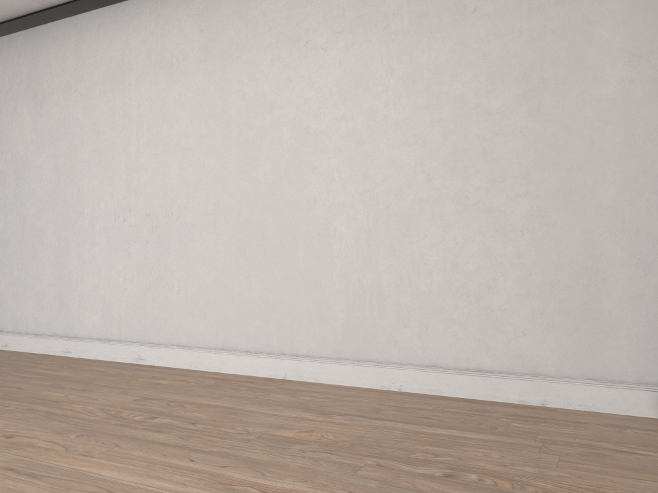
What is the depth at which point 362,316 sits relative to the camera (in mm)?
3067

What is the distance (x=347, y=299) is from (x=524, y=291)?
919mm

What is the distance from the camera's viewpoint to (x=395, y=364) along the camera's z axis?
296 centimetres

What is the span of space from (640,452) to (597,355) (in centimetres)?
60

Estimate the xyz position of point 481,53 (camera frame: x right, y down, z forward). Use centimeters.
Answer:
(75, -97, 278)

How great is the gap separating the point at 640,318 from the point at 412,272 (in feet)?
3.44

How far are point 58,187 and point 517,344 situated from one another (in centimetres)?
335

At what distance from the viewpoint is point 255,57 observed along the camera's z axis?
133 inches

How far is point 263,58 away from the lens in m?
3.36

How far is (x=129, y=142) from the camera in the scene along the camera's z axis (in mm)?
3847

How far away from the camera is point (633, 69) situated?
2.49m

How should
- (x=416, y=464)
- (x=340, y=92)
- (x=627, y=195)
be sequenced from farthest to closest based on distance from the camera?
1. (x=340, y=92)
2. (x=627, y=195)
3. (x=416, y=464)

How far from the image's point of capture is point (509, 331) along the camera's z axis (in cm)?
272

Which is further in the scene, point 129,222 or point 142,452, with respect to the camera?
point 129,222

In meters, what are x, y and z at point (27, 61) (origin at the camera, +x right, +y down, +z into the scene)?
(-2.29, -1.45, 4.33)

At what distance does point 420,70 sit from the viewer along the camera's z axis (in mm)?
2925

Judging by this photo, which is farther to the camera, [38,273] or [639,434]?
[38,273]

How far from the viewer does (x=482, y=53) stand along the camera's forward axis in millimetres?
2782

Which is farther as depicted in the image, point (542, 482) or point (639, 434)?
point (639, 434)

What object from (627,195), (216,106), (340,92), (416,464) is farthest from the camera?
(216,106)

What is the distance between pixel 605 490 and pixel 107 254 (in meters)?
3.32

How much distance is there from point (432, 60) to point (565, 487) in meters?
2.07

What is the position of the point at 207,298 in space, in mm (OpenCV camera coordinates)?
(-752, 295, 3538)
